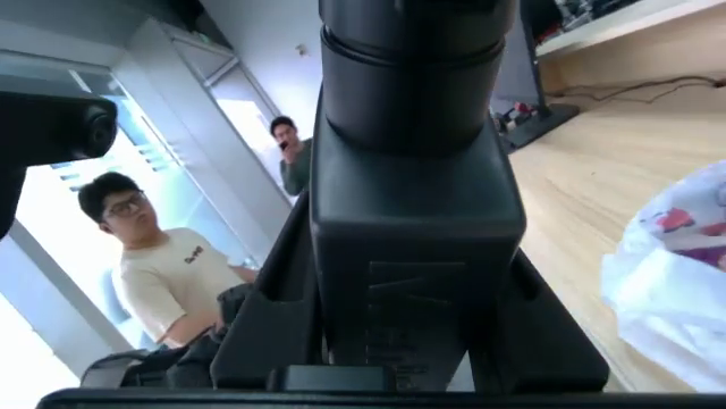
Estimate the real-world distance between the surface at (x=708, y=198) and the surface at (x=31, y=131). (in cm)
48.6 cm
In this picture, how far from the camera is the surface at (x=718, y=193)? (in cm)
33.0 cm
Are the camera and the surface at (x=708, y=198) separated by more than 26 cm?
Yep
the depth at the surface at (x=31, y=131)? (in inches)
6.1 in
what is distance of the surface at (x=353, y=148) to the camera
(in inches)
2.7 in
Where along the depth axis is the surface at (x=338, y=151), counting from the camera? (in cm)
6.9 cm
